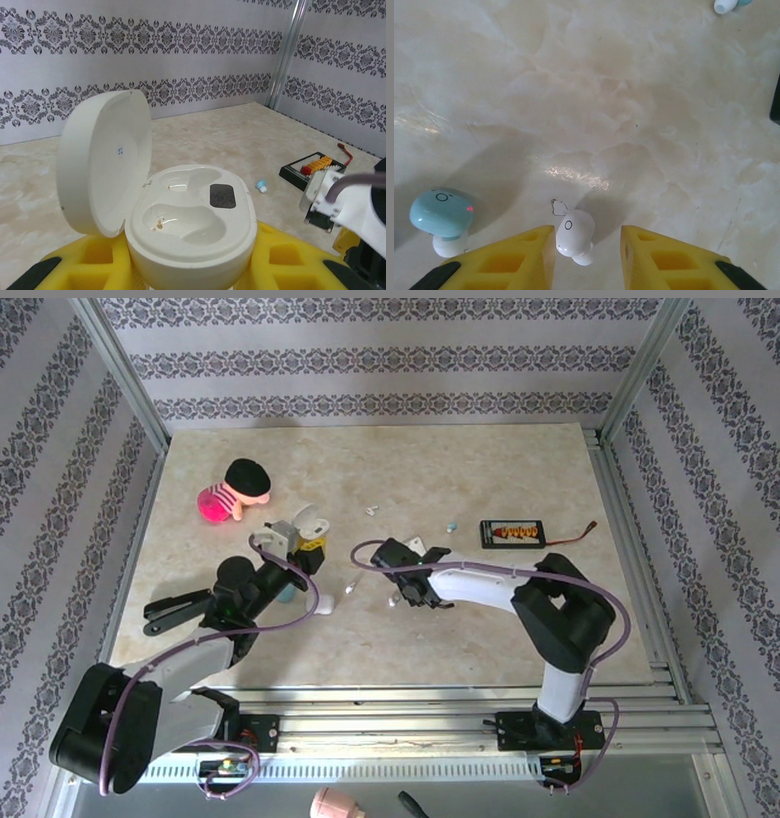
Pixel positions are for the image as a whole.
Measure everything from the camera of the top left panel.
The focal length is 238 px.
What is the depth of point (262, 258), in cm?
6.1
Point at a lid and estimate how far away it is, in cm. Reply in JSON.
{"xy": [106, 160], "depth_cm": 7.5}
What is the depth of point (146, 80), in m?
0.575
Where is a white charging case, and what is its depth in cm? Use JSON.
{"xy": [190, 220], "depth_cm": 7.2}
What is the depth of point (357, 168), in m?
0.533
